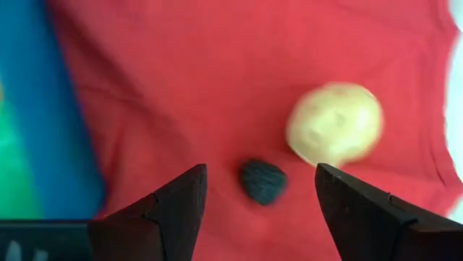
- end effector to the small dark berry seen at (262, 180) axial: 2.5 centimetres.
